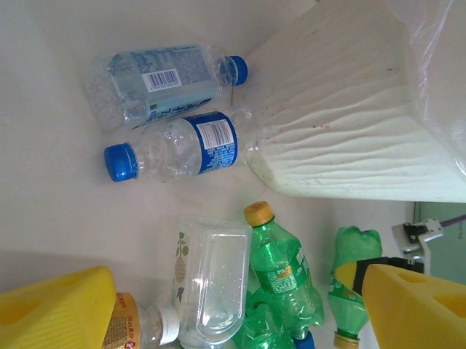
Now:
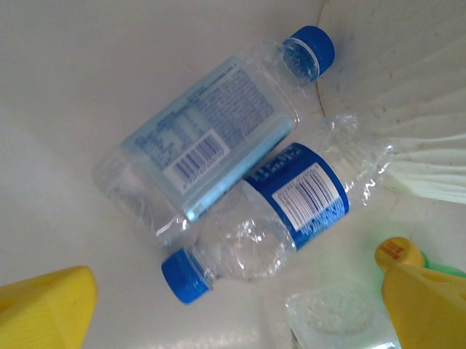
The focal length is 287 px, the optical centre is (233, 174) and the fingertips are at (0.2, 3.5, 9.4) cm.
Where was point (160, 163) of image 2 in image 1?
[141, 69]
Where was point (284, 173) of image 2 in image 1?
[205, 118]
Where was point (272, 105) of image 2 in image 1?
[210, 75]
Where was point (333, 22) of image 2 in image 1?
[251, 62]
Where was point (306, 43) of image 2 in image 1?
[235, 63]
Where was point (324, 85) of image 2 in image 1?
[237, 96]
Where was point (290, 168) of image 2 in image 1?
[209, 117]
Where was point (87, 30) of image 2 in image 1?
out of view
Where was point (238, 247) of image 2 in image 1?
[167, 146]
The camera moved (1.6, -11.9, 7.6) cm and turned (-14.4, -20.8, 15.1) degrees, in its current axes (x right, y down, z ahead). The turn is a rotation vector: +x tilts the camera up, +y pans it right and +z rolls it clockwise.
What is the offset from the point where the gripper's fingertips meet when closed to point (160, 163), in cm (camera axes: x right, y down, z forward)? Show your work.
Match in image 1: (141, 69)
Lens distortion: small
Without the rotation = (141, 69) rotated by (14.4, 20.8, -15.1) degrees = (208, 5)
Shift in y = 5 - 163 = -158 px
Pixels from centre = 5 - 174 = -169 px
Depth = (focal length · move down - pixels from centre · move ahead) / shift = (287 · (-11.9) - (-169) · 7.6) / (-158) = (-3415.3 - (-1284.4)) / (-158) = -2130.9 / (-158) = 13.5 cm
Right of the camera = (x - centre x) · depth / focal length = (160 - 233) · 13.5 / 287 = -3.4 cm
Down from the camera = (y - centre y) · depth / focal length = (163 - 174) · 13.5 / 287 = -0.5 cm
From the fingertips = (right, down, depth) - fingertips = (-3.4, -0.5, 13.5) - (0.2, 3.5, 9.4) = (-3.6, -4.0, 4.1) cm
Between the fingers? no
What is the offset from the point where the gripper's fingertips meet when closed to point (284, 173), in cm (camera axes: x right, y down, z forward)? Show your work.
Match in image 1: (205, 118)
Lens distortion: small
Without the rotation = (205, 118) rotated by (14.4, 20.8, -15.1) degrees = (287, 31)
Shift in y = 31 - 173 = -142 px
Pixels from centre = 31 - 174 = -143 px
Depth = (focal length · move down - pixels from centre · move ahead) / shift = (287 · (-11.9) - (-143) · 7.6) / (-142) = (-3415.3 - (-1086.8)) / (-142) = -2328.5 / (-142) = 16.4 cm
Right of the camera = (x - centre x) · depth / focal length = (284 - 233) · 16.4 / 287 = 2.9 cm
Down from the camera = (y - centre y) · depth / focal length = (173 - 174) · 16.4 / 287 = -0.1 cm
From the fingertips = (right, down, depth) - fingertips = (2.9, -0.1, 16.4) - (0.2, 3.5, 9.4) = (2.7, -3.6, 7.0) cm
Between the fingers? no
